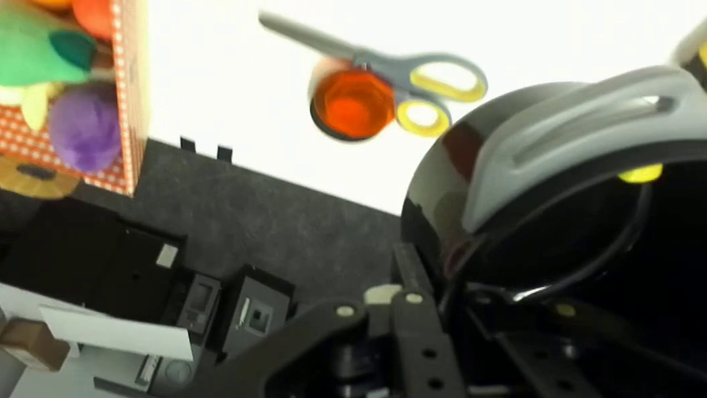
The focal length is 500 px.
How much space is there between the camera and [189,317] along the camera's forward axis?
2.26m

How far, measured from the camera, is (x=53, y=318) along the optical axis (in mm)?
1993

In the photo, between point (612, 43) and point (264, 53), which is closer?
point (612, 43)

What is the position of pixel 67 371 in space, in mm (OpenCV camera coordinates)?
(-1385, 836, 2309)

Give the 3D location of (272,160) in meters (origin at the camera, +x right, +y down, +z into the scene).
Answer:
(-0.093, -0.044, 0.564)

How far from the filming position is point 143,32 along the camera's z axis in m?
0.42

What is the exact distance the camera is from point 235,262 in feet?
7.39

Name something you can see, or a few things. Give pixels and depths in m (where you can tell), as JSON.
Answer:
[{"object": "smooth white counter", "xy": [417, 9], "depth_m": 0.405}, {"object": "small round black pot", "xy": [565, 239]}]

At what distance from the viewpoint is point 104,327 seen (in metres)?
2.00

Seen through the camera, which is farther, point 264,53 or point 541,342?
point 264,53

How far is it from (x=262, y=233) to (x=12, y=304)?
3.501 feet

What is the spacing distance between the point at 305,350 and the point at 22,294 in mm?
2203

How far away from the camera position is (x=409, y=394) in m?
0.09

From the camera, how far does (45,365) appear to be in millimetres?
2162

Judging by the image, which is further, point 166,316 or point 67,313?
point 166,316

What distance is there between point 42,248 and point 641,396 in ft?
7.38

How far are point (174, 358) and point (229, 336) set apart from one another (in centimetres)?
32.9

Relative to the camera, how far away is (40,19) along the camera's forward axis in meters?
0.38
